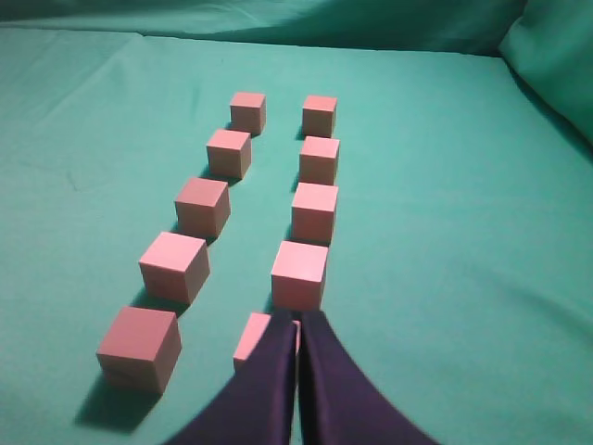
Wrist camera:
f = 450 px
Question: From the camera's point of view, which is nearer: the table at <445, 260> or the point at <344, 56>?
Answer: the table at <445, 260>

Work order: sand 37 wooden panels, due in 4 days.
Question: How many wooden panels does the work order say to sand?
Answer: The work order says to sand 37 wooden panels.

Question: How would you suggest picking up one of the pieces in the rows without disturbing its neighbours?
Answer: Grip opposite sides and lift straight up

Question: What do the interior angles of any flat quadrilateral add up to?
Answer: They add up to 360 degrees.

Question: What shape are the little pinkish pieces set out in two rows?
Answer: Roughly cube-shaped

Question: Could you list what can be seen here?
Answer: Pinkish blocks, green cloth, dark gripper part

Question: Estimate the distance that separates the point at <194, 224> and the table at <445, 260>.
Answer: 18.1 cm

